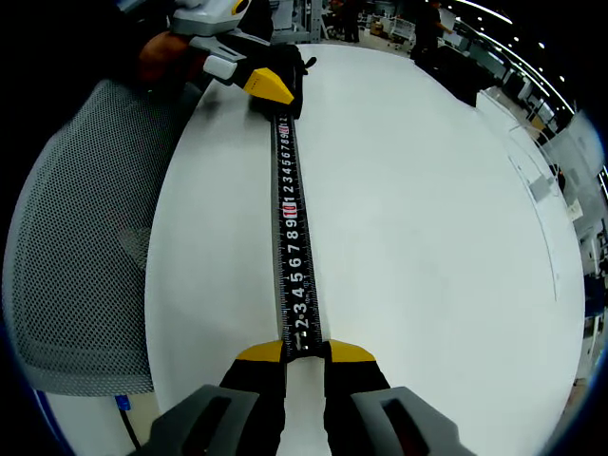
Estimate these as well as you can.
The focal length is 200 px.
How wide do my fingers need to spread to hold the tape measure @ (x=294, y=271)? No need to be exact.
Answer:
2 centimetres
I want to know how far the tape measure @ (x=294, y=271) is from the camera. No need to be exact.
Answer:
12 centimetres
